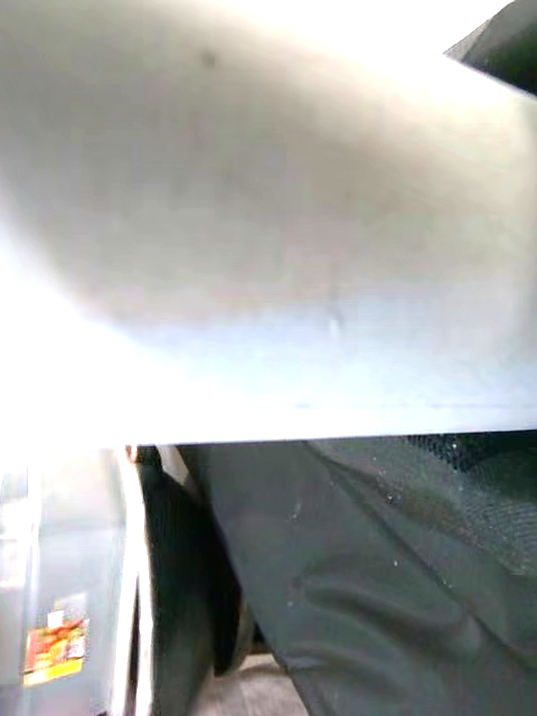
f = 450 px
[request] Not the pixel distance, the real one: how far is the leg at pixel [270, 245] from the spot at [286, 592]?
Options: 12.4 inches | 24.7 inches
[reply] 12.4 inches
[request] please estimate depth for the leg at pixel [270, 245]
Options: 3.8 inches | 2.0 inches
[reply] 2.0 inches
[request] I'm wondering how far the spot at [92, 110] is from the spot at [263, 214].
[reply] 0.8 inches
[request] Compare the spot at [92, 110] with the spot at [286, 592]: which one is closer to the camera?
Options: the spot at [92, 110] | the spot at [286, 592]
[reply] the spot at [92, 110]
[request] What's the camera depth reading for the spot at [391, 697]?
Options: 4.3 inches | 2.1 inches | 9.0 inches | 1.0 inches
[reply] 9.0 inches
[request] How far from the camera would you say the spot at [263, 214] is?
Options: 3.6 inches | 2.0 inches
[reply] 2.0 inches
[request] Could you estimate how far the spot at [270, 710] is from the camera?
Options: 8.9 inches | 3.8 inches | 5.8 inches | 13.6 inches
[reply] 13.6 inches
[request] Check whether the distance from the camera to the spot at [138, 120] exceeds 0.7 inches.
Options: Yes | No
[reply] Yes
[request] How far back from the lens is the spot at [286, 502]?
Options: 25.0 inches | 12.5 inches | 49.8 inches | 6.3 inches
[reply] 12.5 inches
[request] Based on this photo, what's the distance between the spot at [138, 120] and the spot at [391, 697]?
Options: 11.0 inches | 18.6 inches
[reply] 11.0 inches
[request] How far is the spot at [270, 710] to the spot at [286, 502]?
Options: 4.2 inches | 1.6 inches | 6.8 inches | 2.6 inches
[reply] 6.8 inches
